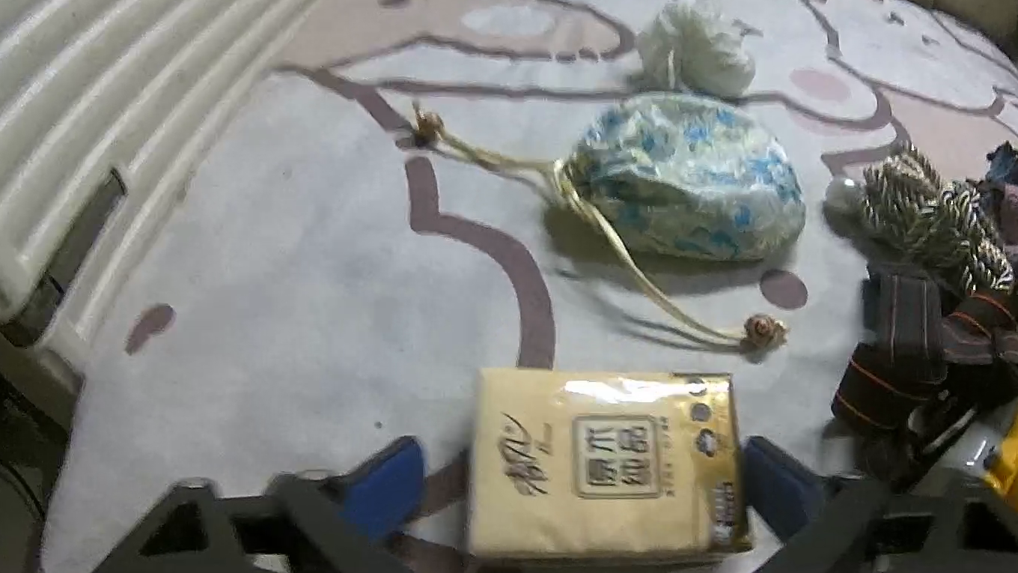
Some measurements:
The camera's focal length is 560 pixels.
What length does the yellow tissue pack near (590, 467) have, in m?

It's 0.065m long.

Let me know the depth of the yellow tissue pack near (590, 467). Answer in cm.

Roughly 12.4cm.

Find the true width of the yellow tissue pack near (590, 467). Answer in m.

It's about 0.045m across.

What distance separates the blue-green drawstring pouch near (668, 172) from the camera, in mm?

I'd say 204mm.

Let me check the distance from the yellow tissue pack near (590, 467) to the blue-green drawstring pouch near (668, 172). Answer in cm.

That's roughly 12.3cm.

